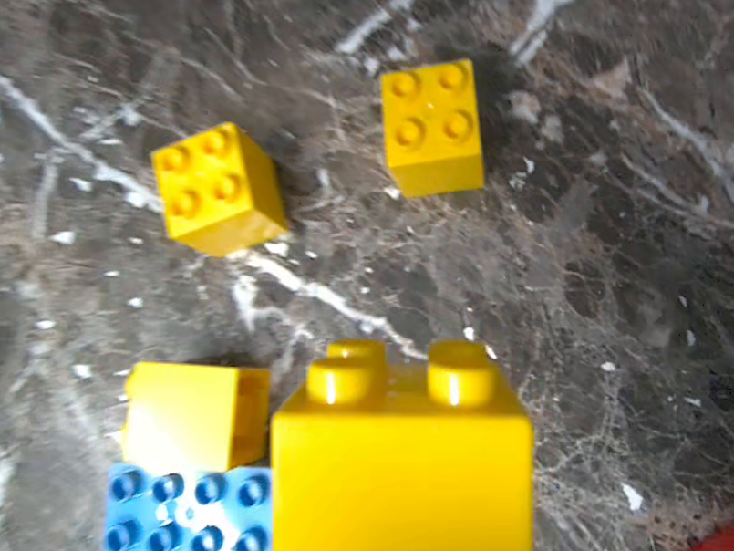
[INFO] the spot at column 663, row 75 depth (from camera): 0.23 m
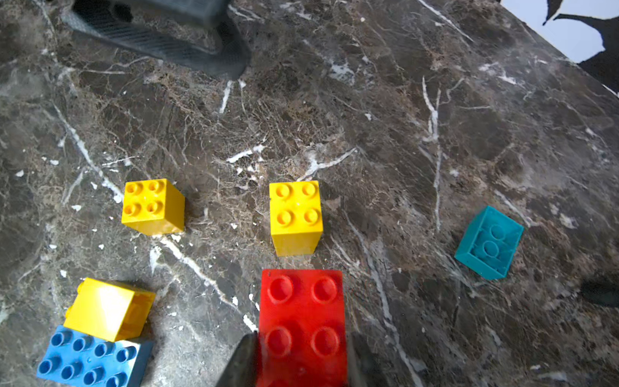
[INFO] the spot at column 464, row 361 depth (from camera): 0.21 m
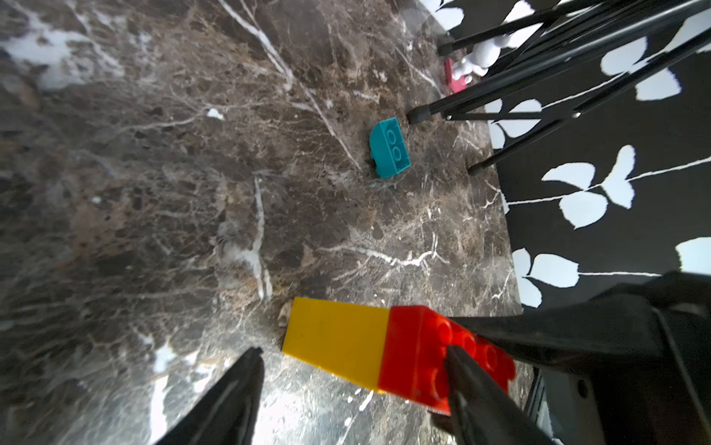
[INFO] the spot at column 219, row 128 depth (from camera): 0.15 m
